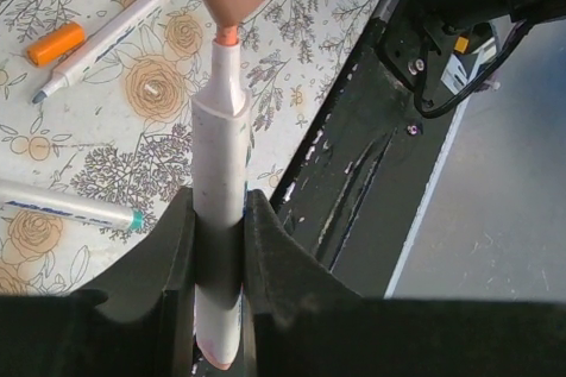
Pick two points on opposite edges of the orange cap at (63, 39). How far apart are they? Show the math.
True size: about 3.2 cm
Opposite edges: (30, 60), (82, 28)
Size in pixels = sqrt((82 - 30)^2 + (60 - 28)^2) = 61 px
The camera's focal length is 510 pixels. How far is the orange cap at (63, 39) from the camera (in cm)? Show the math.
Distance from the camera = focal length * true size / size in pixels = 510 * 3.2 / 61 = 26.8 cm
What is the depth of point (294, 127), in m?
0.37
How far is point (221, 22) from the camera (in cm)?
8.9
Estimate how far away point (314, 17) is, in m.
0.39
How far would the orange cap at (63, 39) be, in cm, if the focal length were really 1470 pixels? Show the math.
Distance from the camera = focal length * true size / size in pixels = 1470 * 3.2 / 61 = 77.1 cm
